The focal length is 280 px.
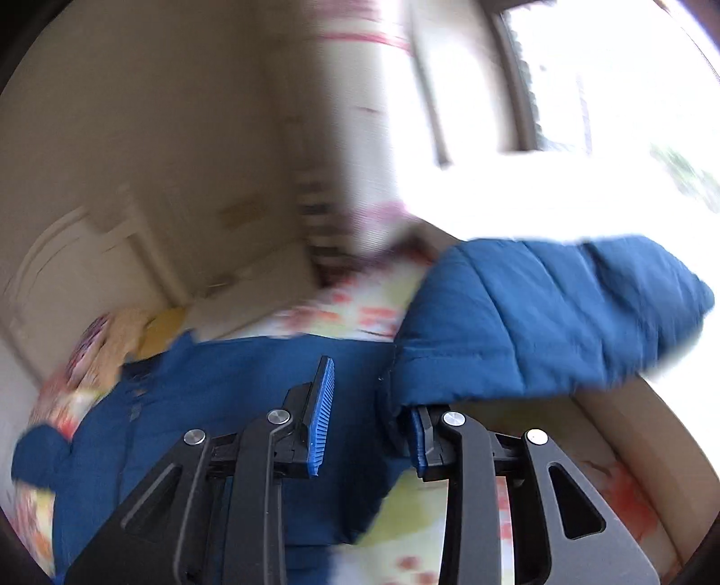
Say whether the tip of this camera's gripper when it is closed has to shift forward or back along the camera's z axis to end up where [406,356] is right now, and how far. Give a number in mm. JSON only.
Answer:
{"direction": "back", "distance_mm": 22}

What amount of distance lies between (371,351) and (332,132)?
249 millimetres

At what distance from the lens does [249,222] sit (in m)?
0.963

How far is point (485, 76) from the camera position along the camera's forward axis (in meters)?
0.448

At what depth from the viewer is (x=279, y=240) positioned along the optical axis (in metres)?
1.028

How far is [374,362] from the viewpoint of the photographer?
21.6 centimetres

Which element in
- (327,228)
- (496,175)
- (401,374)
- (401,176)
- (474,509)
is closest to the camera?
(474,509)

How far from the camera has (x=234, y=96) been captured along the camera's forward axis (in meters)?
0.710

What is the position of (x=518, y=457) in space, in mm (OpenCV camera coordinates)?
(45, 46, 62)

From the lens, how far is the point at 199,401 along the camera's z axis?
251 mm

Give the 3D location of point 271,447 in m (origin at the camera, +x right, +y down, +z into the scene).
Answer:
(-0.024, 0.040, 0.064)

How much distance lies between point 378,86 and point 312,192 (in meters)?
0.491

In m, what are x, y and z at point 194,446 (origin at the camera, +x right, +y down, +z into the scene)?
(-0.048, 0.043, 0.061)

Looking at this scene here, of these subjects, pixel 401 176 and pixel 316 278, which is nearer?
pixel 401 176

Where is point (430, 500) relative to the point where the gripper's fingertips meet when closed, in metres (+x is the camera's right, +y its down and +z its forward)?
(0.045, 0.098, 0.016)

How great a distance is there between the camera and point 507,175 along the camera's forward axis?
1.306ft

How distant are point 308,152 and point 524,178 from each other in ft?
1.725

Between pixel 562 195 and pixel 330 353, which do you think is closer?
pixel 330 353

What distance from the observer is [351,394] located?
0.189m

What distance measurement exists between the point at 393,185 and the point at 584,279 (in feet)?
0.840

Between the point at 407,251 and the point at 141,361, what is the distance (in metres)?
0.486

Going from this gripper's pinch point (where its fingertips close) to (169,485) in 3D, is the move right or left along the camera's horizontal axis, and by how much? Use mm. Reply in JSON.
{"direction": "left", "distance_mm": 52}

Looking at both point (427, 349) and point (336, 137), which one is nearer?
point (427, 349)

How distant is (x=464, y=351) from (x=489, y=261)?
72mm

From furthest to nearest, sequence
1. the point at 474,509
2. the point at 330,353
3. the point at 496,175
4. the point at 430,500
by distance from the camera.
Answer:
the point at 496,175 → the point at 330,353 → the point at 430,500 → the point at 474,509

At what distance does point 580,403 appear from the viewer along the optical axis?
0.500 ft

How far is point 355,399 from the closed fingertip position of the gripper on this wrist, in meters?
0.067
